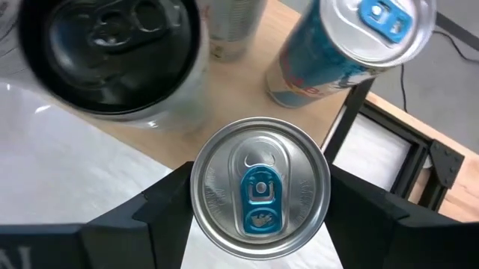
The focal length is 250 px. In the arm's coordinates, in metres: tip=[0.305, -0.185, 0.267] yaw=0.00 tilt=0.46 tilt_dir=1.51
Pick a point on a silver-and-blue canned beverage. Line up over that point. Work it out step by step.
Silver-and-blue canned beverage: at (260, 186)
Spot straight below the gripper: (261, 175)
Offset right in the image ≈ -0.003 m
Offset up in the image ≈ -0.003 m
Image right, in the arm's axes = (cos(yaw), sin(yaw)) = (cos(0.00), sin(0.00)) = (1.000, 0.000)
Image up, in the arm's axes = (-sin(yaw), cos(yaw)) = (0.000, 1.000)
Move = offset right · image right + offset up · image up = -0.003 · (1.000, 0.000) + (-0.003) · (0.000, 1.000) = (-0.003, -0.003) m
Target = tip + move = (0.305, -0.185) + (-0.003, -0.003) = (0.302, -0.188) m
Distance to move = √((-0.003)² + (-0.003)²) = 0.004 m
Lined up already (within 0.02 m)? 0.004 < 0.02, so yes
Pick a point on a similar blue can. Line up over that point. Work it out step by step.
Similar blue can: at (359, 45)
Spot straight below the gripper: (261, 175)
Offset right in the image ≈ 0.043 m
Offset up in the image ≈ 0.057 m
Image right, in the arm's axes = (cos(yaw), sin(yaw)) = (cos(0.00), sin(0.00)) = (1.000, 0.000)
Image up, in the arm's axes = (-sin(yaw), cos(yaw)) = (0.000, 1.000)
Move = offset right · image right + offset up · image up = 0.043 · (1.000, 0.000) + 0.057 · (0.000, 1.000) = (0.043, 0.057) m
Target = tip + move = (0.305, -0.185) + (0.043, 0.057) = (0.348, -0.128) m
Distance to move = √(0.043² + 0.057²) = 0.071 m
Lined up already (within 0.02 m)? 0.071 ≥ 0.02, so no
